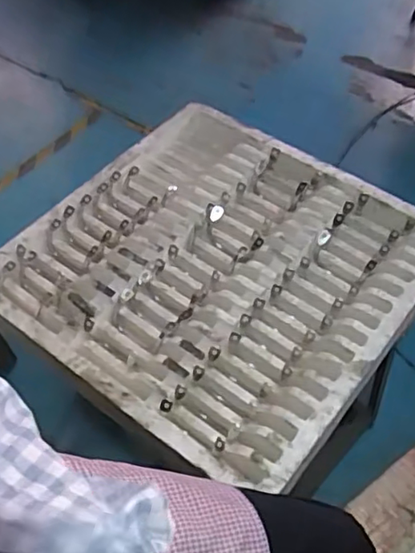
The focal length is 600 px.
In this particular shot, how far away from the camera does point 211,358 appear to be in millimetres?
797

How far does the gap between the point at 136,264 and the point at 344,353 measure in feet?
1.086

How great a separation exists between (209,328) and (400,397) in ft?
2.436

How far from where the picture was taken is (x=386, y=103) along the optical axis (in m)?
2.127

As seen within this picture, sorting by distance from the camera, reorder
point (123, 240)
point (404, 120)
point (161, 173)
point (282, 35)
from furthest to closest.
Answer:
point (282, 35)
point (404, 120)
point (161, 173)
point (123, 240)

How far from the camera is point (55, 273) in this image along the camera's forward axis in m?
0.938

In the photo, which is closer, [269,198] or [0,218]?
[269,198]

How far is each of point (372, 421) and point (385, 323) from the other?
584mm

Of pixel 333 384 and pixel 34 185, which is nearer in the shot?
pixel 333 384

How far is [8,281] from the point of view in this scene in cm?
92.7

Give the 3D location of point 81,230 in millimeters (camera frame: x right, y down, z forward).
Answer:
(-209, -76, 996)

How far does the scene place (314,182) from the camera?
1031 millimetres

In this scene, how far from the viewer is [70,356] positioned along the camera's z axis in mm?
810

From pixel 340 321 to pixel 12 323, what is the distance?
0.465 m

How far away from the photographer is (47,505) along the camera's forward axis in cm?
33.8

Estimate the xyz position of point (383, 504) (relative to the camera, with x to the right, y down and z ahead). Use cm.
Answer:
(25.3, 32.7, 84.4)

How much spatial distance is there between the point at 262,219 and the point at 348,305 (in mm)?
218

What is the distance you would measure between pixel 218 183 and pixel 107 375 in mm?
397

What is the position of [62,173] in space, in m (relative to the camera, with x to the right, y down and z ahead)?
(-0.469, -0.334, 1.958)

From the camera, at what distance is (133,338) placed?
0.873 m

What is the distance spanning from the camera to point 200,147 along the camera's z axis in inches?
44.38

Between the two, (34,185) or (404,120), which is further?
(404,120)

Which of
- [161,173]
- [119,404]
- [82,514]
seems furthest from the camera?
[161,173]
